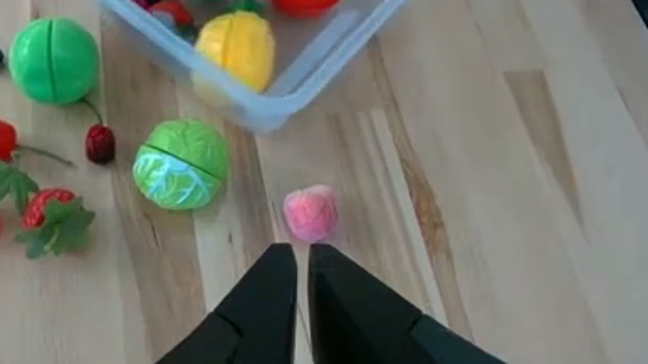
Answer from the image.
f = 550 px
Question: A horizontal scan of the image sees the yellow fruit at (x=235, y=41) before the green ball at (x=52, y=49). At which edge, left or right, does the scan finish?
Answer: left

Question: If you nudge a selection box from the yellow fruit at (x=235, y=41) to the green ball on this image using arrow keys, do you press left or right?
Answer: left

